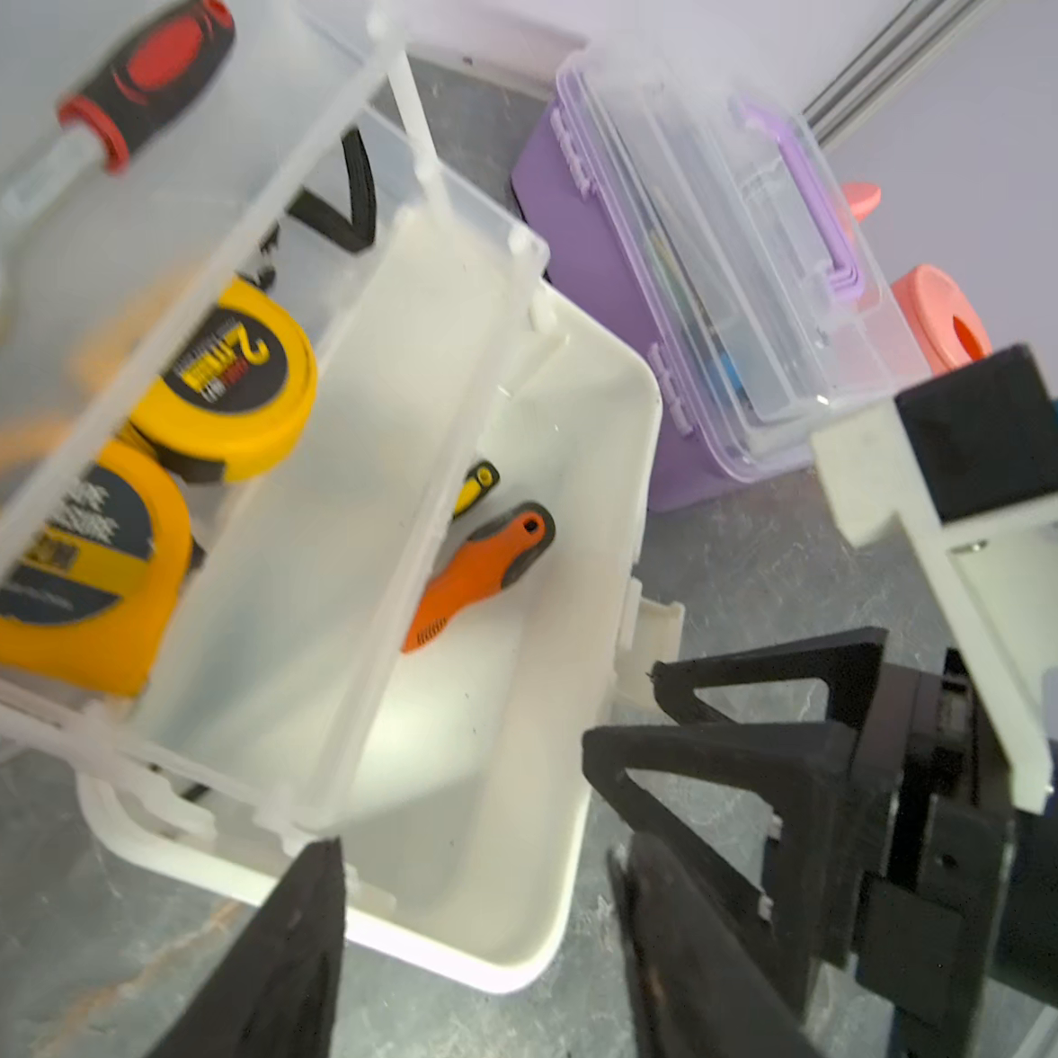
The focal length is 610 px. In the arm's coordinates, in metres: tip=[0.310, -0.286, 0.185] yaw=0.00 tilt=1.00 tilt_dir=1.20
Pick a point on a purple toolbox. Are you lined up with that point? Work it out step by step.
Purple toolbox: pixel (616, 281)
Spot straight below the gripper: (251, 849)
Gap right in the picture ~ 0.155 m
Gap up in the picture ~ 0.281 m
Picture right, in the arm's axes = (cos(yaw), sin(yaw)) = (cos(0.00), sin(0.00)) = (1.000, 0.000)
Picture up, in the arm's axes = (-sin(yaw), cos(yaw)) = (0.000, 1.000)
Move = gap right * picture right + gap up * picture up = 0.155 * (1.000, 0.000) + 0.281 * (0.000, 1.000) = (0.155, 0.281) m
Target = tip + move = (0.310, -0.286) + (0.155, 0.281) = (0.465, -0.005) m
Length of the move = sqrt(0.155**2 + 0.281**2) = 0.321 m
Lined up (within 0.02 m)? 0.321 >= 0.02, so no
